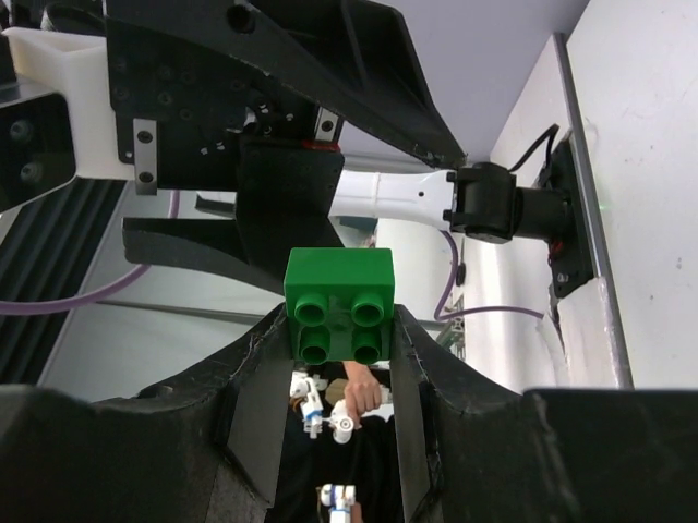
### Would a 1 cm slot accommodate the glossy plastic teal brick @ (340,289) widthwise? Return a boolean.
false

